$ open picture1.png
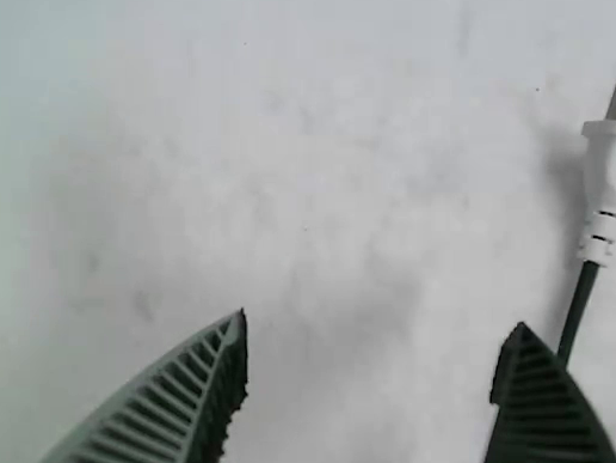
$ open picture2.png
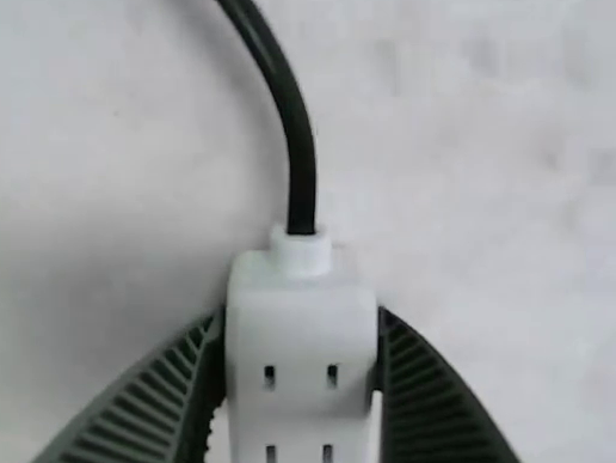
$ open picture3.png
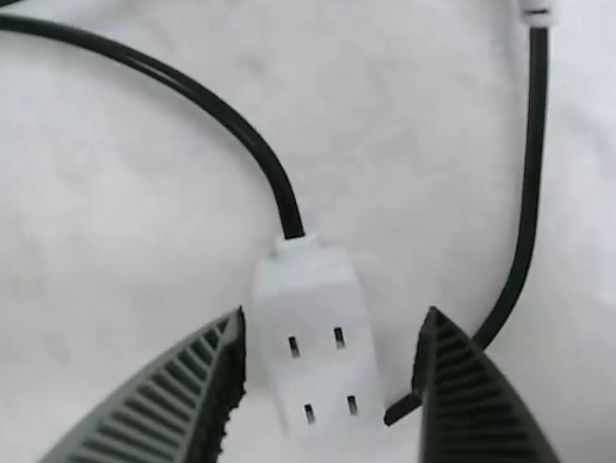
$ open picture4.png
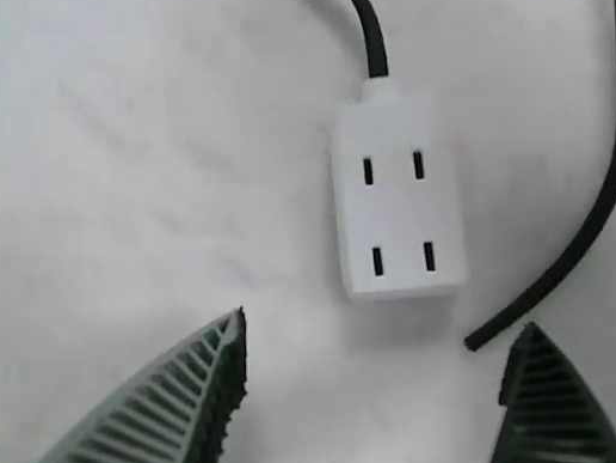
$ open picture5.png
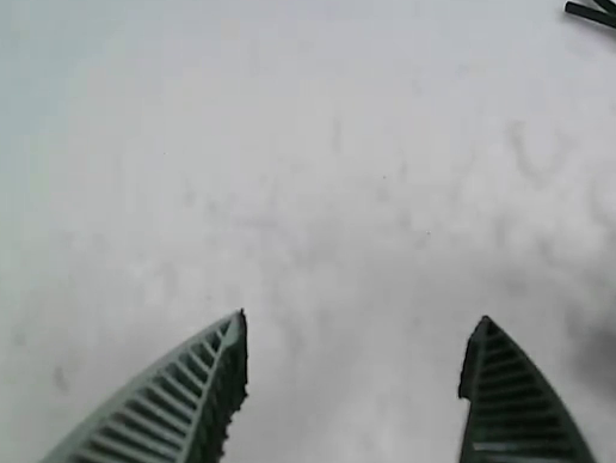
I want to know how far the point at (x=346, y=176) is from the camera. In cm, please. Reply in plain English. The picture puts the point at (x=346, y=176) at a depth of 22.1 centimeters.
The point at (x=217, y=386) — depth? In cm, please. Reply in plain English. The point at (x=217, y=386) is at a depth of 10.2 centimeters.
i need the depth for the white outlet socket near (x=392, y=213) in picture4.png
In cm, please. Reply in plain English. The picture puts the white outlet socket near (x=392, y=213) in picture4.png at a depth of 14.7 centimeters.
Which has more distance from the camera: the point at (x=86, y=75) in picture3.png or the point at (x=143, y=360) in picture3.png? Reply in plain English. Of the point at (x=143, y=360) in picture3.png and the point at (x=86, y=75) in picture3.png, the one with the larger depth is the point at (x=143, y=360) in picture3.png.
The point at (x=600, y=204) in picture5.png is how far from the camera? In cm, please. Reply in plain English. Looking through the camera, the point at (x=600, y=204) in picture5.png is about 19.6 centimeters away.
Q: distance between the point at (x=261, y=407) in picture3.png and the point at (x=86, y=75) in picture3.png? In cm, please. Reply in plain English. The Euclidean distance from the point at (x=261, y=407) in picture3.png to the point at (x=86, y=75) in picture3.png measures 11.5 centimeters.
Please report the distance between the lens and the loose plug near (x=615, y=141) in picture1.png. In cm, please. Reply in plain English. The distance from the camera to the loose plug near (x=615, y=141) in picture1.png is 16.6 centimeters.
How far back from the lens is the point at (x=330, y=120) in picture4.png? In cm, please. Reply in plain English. Measured from the camera, the point at (x=330, y=120) in picture4.png is 16.1 centimeters away.
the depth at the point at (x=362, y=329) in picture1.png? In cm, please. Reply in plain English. By my estimate, the point at (x=362, y=329) in picture1.png is 16.4 centimeters from the camera.
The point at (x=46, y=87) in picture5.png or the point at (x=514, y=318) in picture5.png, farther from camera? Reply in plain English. Out of the point at (x=46, y=87) in picture5.png and the point at (x=514, y=318) in picture5.png, the one further from the camera is the point at (x=46, y=87) in picture5.png.
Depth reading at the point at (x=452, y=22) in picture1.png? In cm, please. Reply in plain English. Relative to the camera, the point at (x=452, y=22) in picture1.png sits at a depth of 18.8 centimeters.
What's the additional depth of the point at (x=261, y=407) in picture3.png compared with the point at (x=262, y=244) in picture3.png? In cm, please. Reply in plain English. The camera's distance to the point at (x=261, y=407) in picture3.png is greater than its distance to the point at (x=262, y=244) in picture3.png by 2.4 centimeters.
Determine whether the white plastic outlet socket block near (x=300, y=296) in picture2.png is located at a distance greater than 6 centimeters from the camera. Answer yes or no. yes
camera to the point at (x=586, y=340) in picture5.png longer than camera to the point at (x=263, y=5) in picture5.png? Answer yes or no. no
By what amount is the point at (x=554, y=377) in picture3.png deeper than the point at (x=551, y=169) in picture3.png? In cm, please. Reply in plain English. The depth of the point at (x=554, y=377) in picture3.png exceeds that of the point at (x=551, y=169) in picture3.png by 2.8 centimeters.
